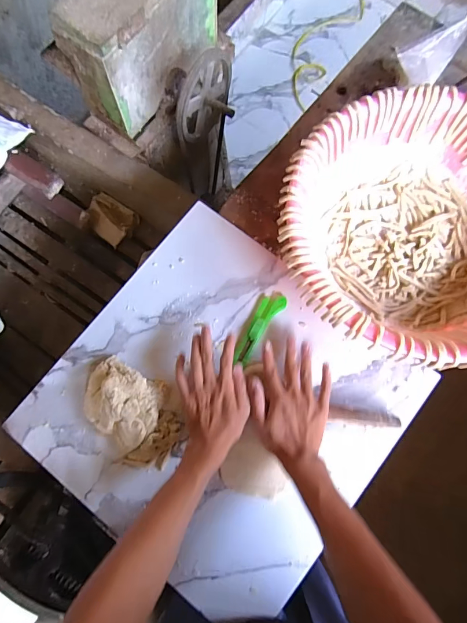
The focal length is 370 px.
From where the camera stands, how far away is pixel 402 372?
586mm

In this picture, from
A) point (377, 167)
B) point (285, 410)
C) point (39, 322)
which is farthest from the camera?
point (39, 322)

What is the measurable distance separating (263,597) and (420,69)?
853 mm

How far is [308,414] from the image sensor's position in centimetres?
51.1

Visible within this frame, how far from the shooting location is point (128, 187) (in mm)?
909

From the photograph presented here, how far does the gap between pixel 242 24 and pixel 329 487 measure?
1.864 meters

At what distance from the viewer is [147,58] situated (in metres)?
0.767

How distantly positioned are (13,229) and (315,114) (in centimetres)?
87.2

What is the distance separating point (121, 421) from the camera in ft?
1.756

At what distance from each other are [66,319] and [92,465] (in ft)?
1.666

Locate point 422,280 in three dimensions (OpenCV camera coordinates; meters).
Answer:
(0.312, -0.050, 0.617)

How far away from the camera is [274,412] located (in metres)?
0.508

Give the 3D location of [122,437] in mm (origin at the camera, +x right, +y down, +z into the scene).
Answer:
(-168, 191, 542)

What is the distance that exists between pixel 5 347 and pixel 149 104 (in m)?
0.726

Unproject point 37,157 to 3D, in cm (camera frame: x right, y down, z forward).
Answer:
(-59.6, -46.6, 110.8)

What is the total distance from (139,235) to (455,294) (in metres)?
0.789

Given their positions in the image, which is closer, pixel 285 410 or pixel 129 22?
pixel 285 410

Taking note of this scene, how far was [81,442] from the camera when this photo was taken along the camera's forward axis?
55.7 cm

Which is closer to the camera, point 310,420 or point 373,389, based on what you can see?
point 310,420

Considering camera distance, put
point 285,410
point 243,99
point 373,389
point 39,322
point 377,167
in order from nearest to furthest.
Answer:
point 285,410 → point 373,389 → point 377,167 → point 39,322 → point 243,99

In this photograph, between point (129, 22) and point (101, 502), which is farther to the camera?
point (129, 22)

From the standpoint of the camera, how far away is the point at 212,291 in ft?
2.004

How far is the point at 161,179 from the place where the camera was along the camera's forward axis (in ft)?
2.929
